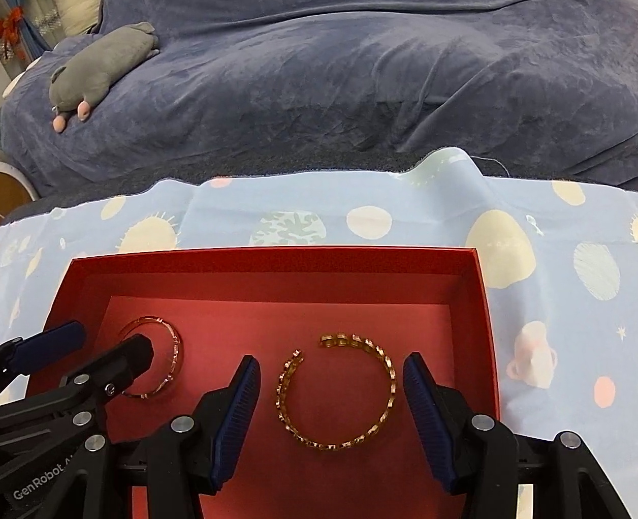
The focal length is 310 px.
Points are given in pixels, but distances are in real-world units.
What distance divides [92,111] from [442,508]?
3.473 ft

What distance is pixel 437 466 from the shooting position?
0.211 ft

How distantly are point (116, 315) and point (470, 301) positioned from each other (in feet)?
0.730

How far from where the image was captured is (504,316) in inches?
5.43

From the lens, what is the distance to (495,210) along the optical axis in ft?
0.534

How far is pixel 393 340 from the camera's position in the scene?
15.3 centimetres

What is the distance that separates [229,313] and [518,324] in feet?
0.516

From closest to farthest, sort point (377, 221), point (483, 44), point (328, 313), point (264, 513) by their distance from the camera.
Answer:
point (264, 513), point (328, 313), point (377, 221), point (483, 44)

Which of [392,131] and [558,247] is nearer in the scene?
[558,247]

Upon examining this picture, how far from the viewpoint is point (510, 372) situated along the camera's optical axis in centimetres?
12.2

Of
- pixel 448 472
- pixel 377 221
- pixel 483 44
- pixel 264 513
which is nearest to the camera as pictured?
pixel 448 472

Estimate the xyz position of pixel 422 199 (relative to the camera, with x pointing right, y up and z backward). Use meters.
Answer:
(0.071, 0.042, -0.206)

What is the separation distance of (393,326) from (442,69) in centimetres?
57.5

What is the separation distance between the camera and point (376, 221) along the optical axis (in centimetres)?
20.3

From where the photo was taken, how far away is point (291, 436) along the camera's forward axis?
0.440 ft

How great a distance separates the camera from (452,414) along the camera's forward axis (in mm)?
73

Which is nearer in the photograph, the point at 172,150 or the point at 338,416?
the point at 338,416

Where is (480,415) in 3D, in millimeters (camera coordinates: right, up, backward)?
(44, -42, -70)

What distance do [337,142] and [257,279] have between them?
22.24 inches

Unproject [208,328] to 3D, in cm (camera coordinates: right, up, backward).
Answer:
(-6.6, -4.0, -17.4)

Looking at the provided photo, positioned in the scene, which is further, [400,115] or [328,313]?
[400,115]

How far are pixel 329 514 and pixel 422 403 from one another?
3.19 inches

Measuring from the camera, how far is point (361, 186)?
0.222 metres
